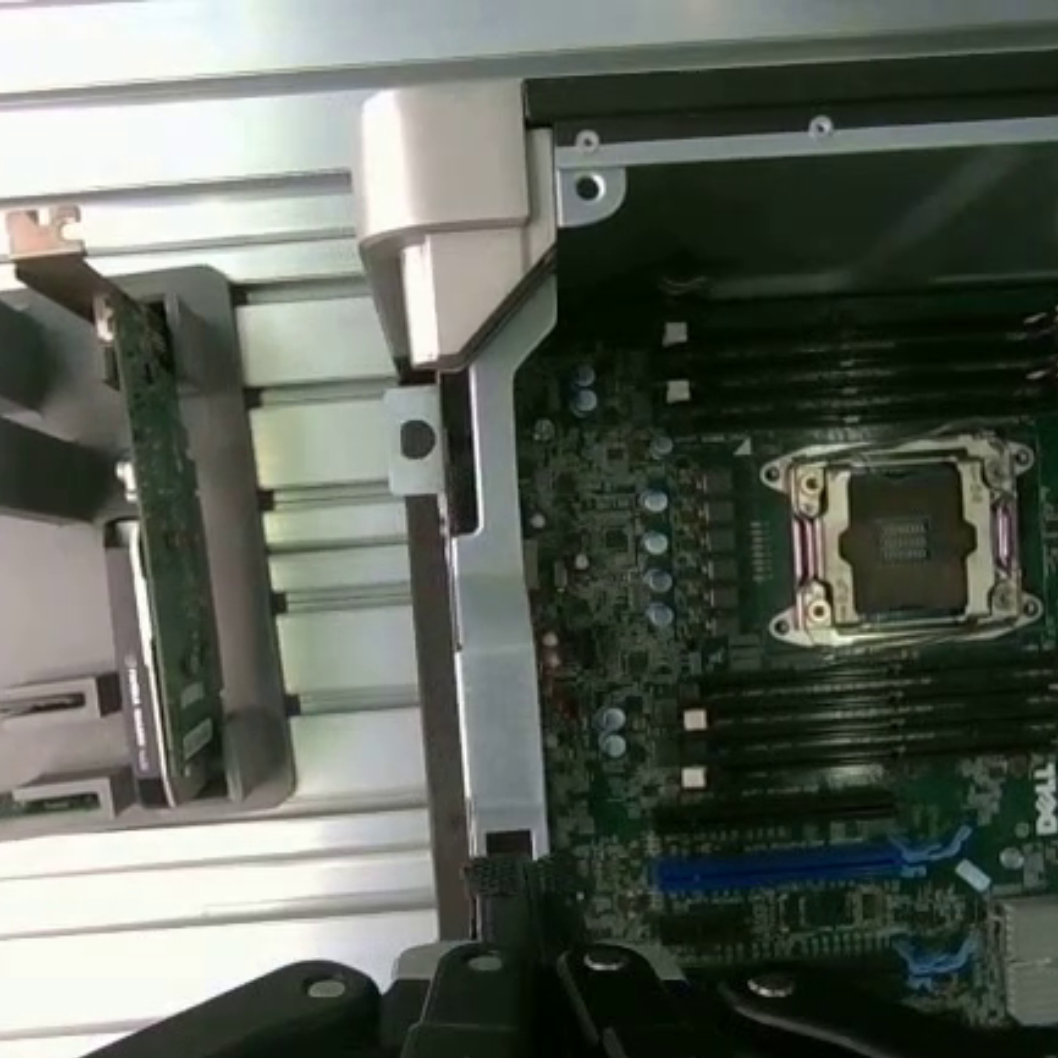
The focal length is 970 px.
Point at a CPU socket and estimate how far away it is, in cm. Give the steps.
Position in the image: (905, 526)
Edges: (794, 547), (1016, 533)
Size in pixels = sqrt((1016 - 794)^2 + (547 - 533)^2) = 222 px
Physical size: about 8.2 cm
Depth = focal length * physical size / size in pixels = 970 * 8.2 / 222 = 35.8 cm
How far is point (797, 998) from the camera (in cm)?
10.1
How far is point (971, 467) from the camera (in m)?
0.347
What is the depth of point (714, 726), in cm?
35.0
